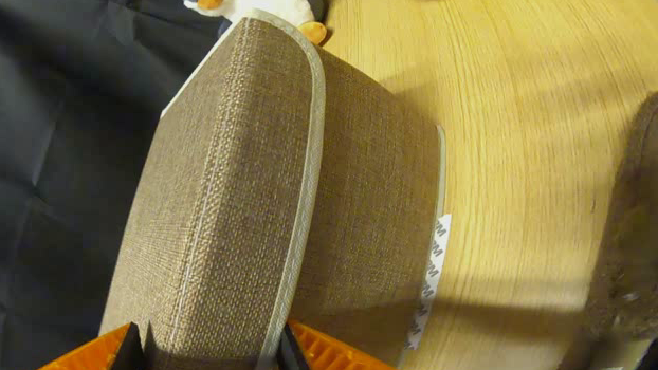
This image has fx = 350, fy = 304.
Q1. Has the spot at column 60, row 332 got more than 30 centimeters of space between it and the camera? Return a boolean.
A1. true

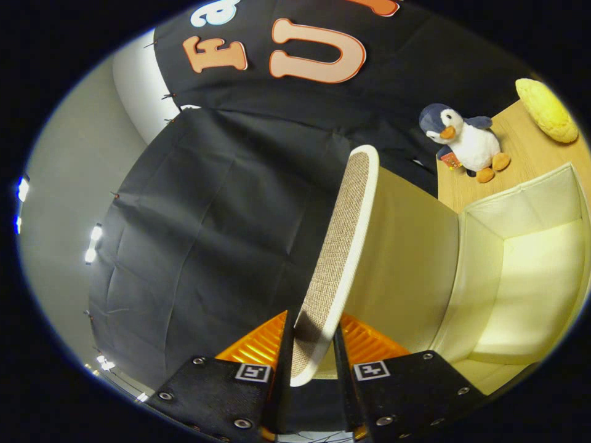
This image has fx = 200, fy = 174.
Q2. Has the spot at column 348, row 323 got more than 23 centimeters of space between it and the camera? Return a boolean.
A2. false

